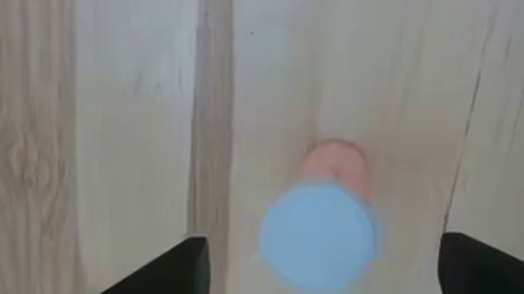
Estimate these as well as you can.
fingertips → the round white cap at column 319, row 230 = 0.7 centimetres
